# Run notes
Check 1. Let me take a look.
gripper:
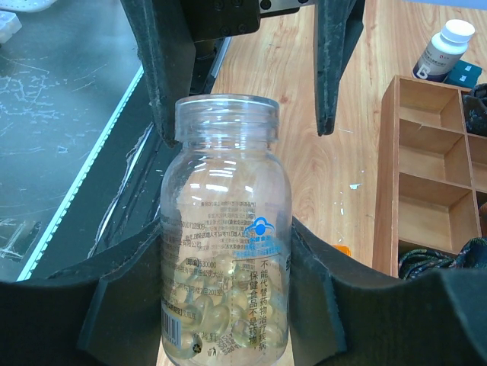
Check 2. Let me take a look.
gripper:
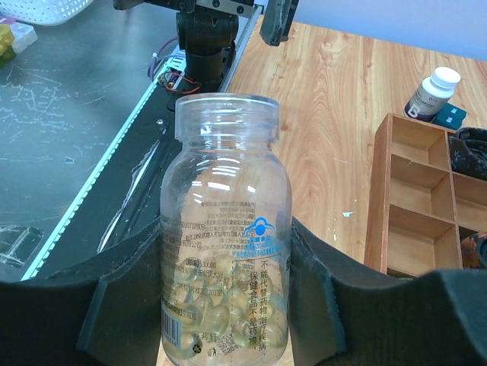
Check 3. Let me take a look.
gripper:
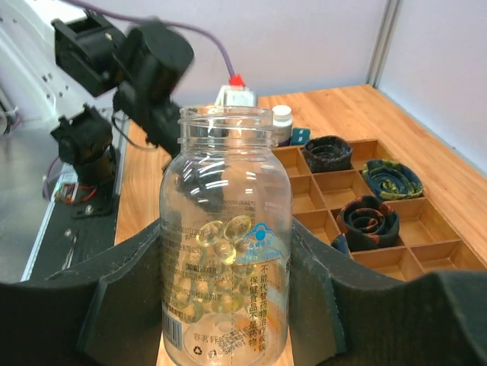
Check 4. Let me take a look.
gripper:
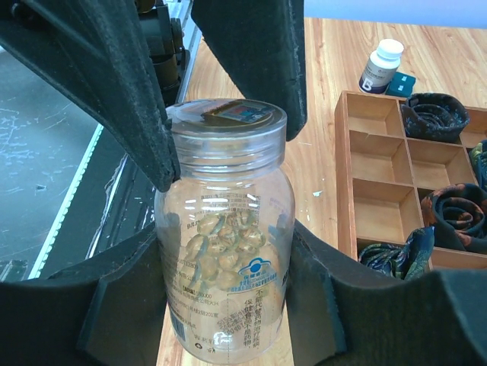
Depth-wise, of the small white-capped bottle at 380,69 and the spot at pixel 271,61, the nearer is the spot at pixel 271,61.
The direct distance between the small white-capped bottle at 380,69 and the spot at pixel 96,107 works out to 52.1 centimeters.
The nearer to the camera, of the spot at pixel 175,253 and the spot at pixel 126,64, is the spot at pixel 126,64.
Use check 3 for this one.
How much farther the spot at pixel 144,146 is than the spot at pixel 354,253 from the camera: 27.7 centimeters.
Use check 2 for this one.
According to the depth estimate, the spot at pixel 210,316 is 9.2 centimeters from the camera.
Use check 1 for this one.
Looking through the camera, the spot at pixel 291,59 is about 50.9 centimeters away.
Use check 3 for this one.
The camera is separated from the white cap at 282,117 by 60.7 centimeters.
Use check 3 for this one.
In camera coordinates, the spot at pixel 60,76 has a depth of 45.7 centimeters.
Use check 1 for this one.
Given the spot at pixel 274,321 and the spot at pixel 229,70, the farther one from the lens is the spot at pixel 229,70.
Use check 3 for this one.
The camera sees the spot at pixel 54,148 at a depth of 67.6 centimeters.
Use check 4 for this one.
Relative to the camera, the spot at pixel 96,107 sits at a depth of 8.9 centimeters.
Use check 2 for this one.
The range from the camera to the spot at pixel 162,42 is 58.6 centimeters.
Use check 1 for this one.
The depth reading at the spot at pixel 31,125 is 42.0 centimeters.
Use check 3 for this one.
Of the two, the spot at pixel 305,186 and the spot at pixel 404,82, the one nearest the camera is the spot at pixel 305,186.
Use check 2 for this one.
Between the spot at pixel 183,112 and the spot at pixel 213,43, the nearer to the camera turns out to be the spot at pixel 183,112.
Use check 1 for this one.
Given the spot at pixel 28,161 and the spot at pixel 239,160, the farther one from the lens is the spot at pixel 28,161.
